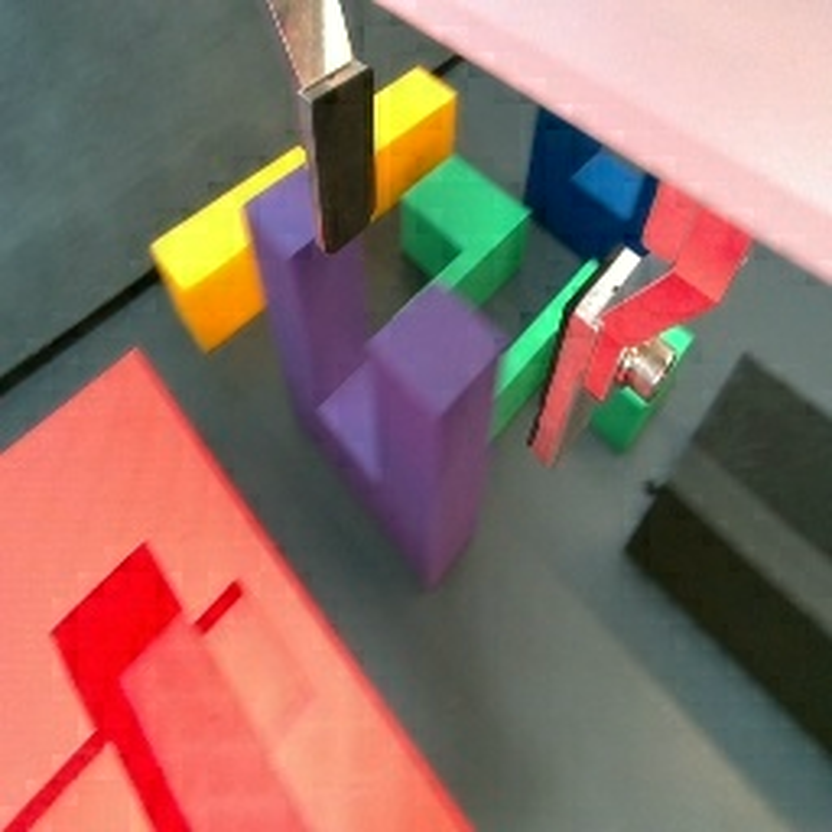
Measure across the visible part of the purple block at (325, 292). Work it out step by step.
Real span ~ 3.7 cm
Edge pixels: (269, 304), (361, 285)
Span in the image = sqrt((361 - 269)**2 + (304 - 285)**2) = 94 px
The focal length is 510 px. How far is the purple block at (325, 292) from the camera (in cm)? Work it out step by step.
Depth = focal length * real span / span in the image = 510 * 3.7 / 94 = 20.1 cm
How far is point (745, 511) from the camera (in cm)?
23.2
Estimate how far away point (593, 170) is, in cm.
29.6
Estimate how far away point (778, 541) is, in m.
0.225
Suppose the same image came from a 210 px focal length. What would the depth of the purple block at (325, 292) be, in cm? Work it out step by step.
Depth = focal length * real span / span in the image = 210 * 3.7 / 94 = 8.3 cm
